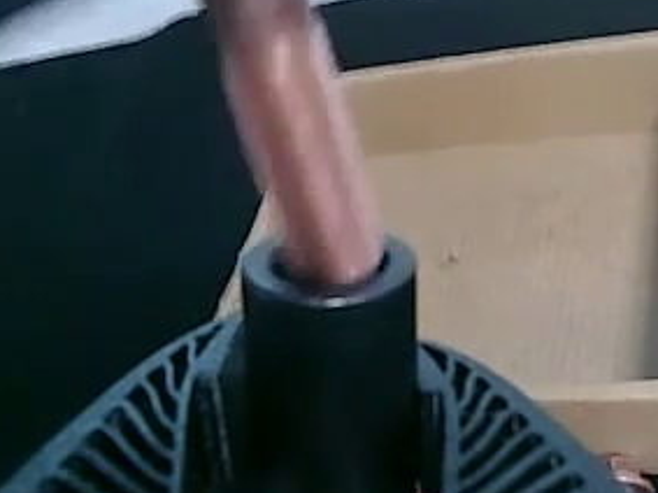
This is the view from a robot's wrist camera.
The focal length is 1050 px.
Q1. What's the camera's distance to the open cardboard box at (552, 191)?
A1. 15.4 inches

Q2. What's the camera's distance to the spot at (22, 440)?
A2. 16.3 inches

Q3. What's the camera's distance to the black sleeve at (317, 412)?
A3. 4.6 inches

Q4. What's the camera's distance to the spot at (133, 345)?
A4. 16.8 inches

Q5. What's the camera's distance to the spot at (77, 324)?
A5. 17.6 inches

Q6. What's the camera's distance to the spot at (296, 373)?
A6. 4.5 inches

